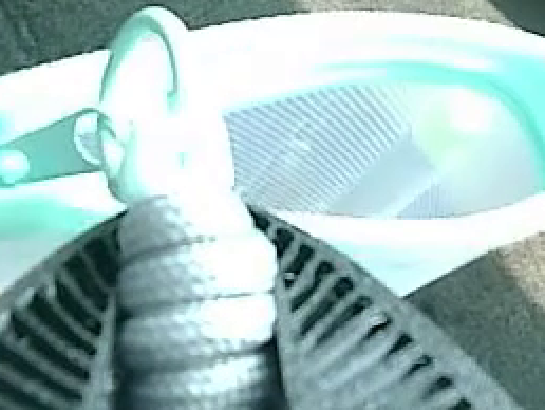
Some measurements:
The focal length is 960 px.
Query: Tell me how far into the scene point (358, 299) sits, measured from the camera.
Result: 11.1 cm from the camera.
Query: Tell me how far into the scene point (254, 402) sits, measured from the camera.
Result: 10.7 cm from the camera.
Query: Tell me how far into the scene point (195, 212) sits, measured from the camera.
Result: 11.5 cm from the camera.
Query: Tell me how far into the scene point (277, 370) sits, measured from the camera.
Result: 10.5 cm from the camera.
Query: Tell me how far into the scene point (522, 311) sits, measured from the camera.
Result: 40.7 cm from the camera.
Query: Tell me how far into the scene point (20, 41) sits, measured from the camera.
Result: 38.1 cm from the camera.
